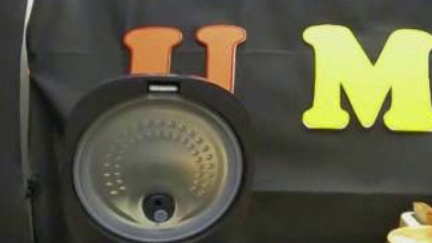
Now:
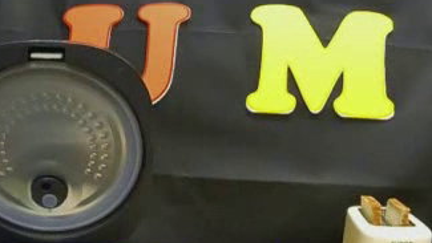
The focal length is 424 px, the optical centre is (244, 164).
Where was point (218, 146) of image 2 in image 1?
[279, 161]
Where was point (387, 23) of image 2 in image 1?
[429, 39]
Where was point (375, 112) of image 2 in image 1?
[422, 124]
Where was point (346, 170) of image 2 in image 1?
[398, 179]
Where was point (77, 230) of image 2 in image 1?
[181, 241]
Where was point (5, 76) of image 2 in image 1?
[124, 106]
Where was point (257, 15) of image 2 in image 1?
[308, 35]
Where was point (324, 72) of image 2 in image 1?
[374, 88]
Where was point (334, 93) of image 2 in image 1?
[383, 108]
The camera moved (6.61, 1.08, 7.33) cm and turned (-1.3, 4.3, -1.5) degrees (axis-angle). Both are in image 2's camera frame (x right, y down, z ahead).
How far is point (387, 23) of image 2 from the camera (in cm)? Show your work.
In image 1: (429, 39)
Lens distortion: too large to triangulate
Depth ≈ 88.8 cm
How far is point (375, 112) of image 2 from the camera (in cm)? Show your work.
In image 1: (422, 124)
Lens distortion: too large to triangulate
Depth ≈ 89.8 cm
